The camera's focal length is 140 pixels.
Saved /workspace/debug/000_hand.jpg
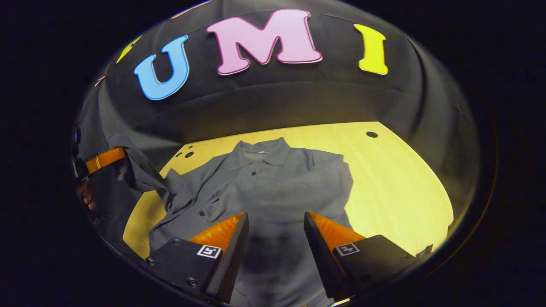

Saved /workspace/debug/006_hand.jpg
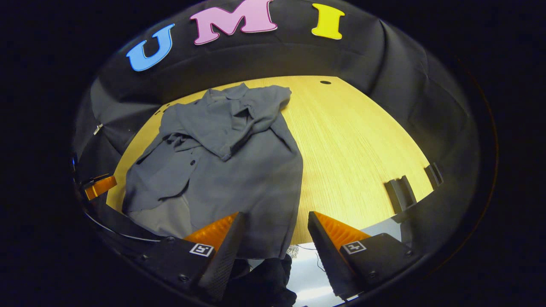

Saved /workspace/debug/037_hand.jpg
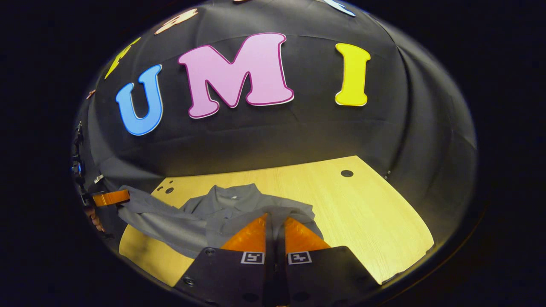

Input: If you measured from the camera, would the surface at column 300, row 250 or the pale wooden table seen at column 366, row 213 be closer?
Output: The surface at column 300, row 250
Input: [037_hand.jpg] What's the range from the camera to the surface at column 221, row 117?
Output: ~41.3 cm
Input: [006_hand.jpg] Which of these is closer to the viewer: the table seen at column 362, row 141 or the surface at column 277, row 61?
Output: The table seen at column 362, row 141
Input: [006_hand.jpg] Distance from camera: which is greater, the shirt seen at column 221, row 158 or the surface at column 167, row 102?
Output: The surface at column 167, row 102
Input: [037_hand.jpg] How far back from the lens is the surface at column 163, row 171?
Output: ~53.6 cm
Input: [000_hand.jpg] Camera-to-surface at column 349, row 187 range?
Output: ~21.4 cm
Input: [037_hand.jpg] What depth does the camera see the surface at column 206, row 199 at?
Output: ~44.5 cm
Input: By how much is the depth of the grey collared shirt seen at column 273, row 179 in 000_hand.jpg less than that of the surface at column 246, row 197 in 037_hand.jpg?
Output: 7.5 cm
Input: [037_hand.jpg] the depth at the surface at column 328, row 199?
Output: ~37.1 cm
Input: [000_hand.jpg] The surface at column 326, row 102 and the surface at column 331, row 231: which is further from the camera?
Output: The surface at column 326, row 102
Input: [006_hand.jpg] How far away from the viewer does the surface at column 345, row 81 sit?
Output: ~51.3 cm
